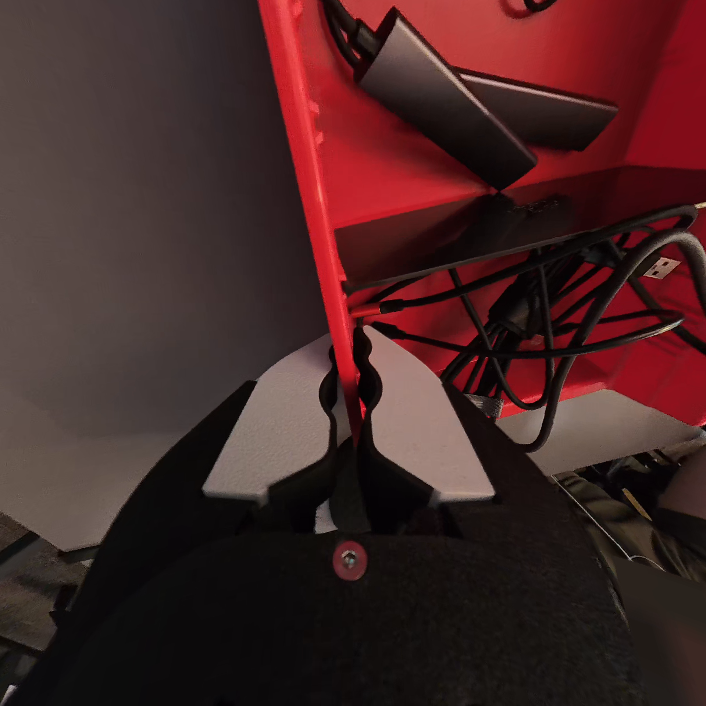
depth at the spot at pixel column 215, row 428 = 7.8 centimetres
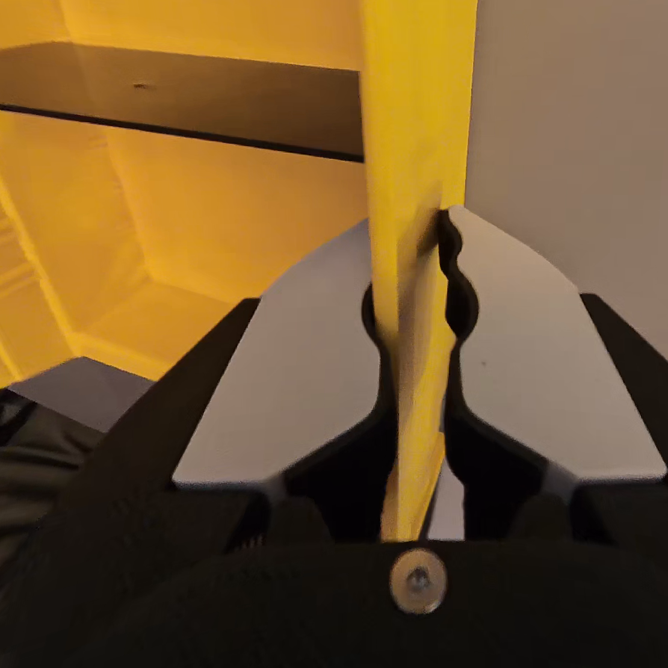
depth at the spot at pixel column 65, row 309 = 26.3 centimetres
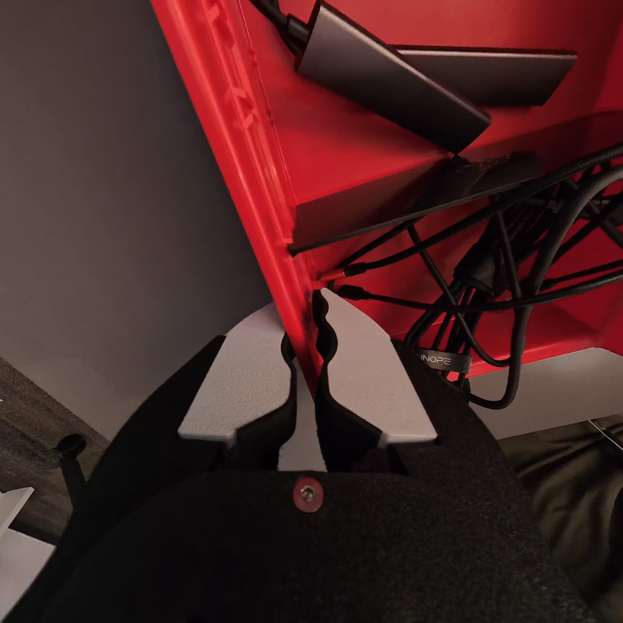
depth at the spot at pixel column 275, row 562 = 4.1 centimetres
